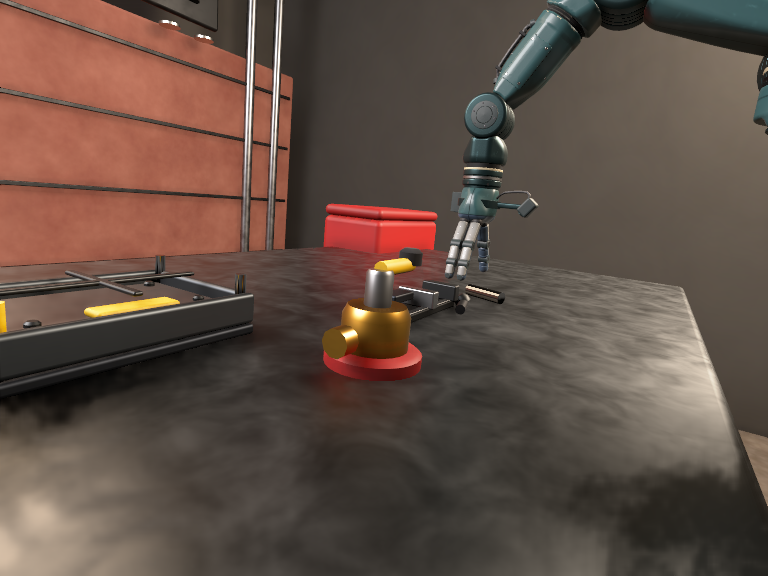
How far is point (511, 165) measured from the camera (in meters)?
2.90

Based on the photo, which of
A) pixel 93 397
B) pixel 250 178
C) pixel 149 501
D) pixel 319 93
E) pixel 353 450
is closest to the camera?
pixel 149 501

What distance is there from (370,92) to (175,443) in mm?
3459

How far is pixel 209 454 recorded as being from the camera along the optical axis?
27.8 cm

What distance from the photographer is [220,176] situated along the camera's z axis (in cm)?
306.2

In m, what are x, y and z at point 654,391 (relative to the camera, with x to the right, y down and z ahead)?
(0.272, 0.104, 0.453)

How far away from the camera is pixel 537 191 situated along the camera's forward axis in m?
2.84

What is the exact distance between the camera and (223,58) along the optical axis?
2921mm

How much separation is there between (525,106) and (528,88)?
96.14 inches

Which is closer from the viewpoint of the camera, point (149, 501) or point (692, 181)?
point (149, 501)

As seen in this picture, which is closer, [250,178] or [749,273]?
[749,273]

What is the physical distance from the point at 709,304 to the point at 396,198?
2.06 m

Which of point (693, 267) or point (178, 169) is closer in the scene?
point (693, 267)

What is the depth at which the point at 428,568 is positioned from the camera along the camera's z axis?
207mm

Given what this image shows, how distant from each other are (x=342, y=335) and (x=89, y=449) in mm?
194

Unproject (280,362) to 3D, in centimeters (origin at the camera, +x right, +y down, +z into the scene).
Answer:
(-10.0, 7.2, 43.7)

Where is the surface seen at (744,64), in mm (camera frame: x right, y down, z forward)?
(1806, -1119, 2254)

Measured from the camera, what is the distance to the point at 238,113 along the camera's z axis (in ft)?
10.15

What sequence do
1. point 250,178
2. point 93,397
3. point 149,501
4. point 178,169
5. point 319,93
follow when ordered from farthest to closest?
point 319,93 → point 250,178 → point 178,169 → point 93,397 → point 149,501

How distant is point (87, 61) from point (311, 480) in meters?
2.77

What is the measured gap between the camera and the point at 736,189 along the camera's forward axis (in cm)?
232.8

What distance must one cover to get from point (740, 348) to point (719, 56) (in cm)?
152.0

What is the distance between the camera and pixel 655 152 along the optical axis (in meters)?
2.49
